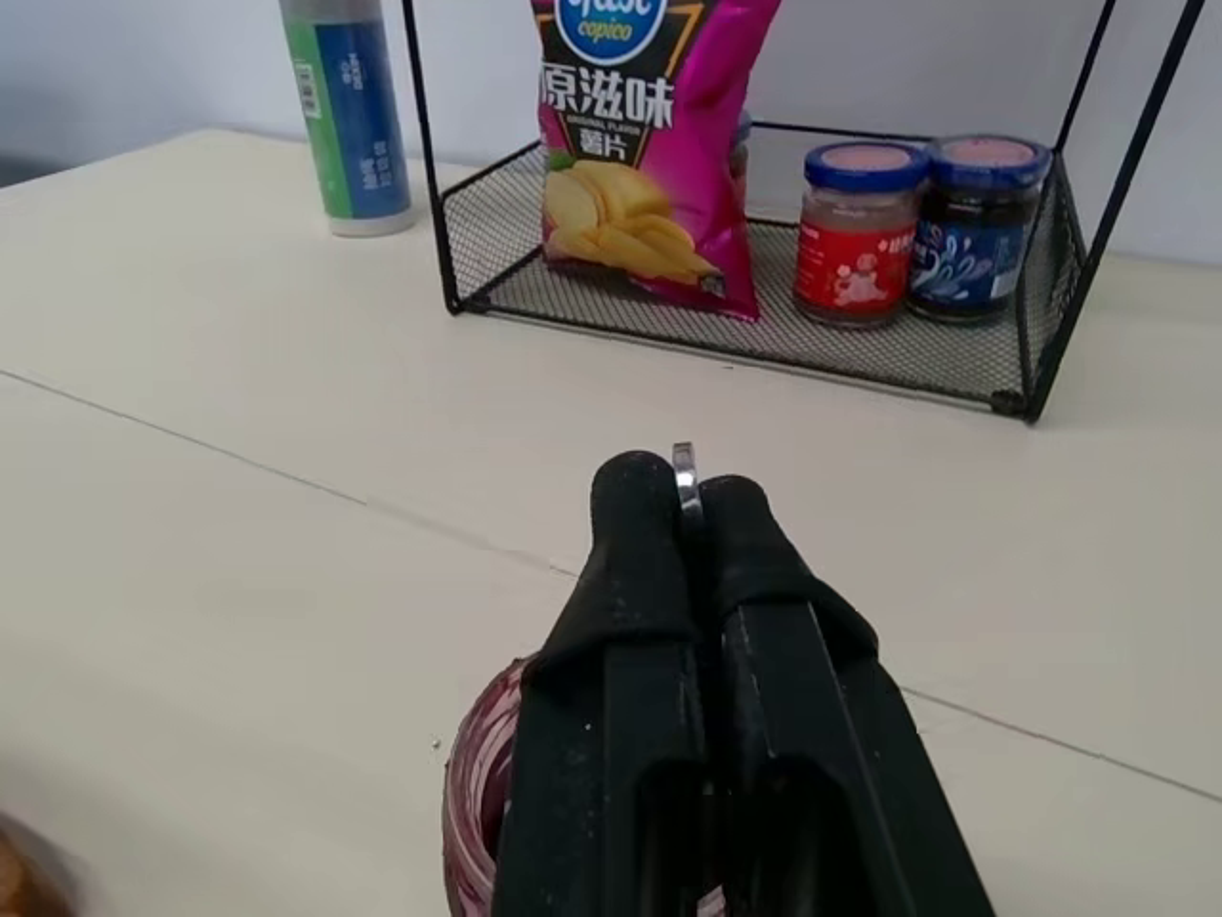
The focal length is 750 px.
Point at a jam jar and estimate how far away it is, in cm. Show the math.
Pixel: (863, 186)
Edges: (852, 323), (868, 142)
Size in pixels = sqrt((868 - 852)^2 + (323 - 142)^2) = 182 px
True size ≈ 9.0 cm
Depth = focal length * true size / size in pixels = 750 * 9.0 / 182 = 37.1 cm
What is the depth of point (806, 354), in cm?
36.7
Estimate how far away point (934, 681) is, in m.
0.219
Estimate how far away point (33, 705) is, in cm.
21.5
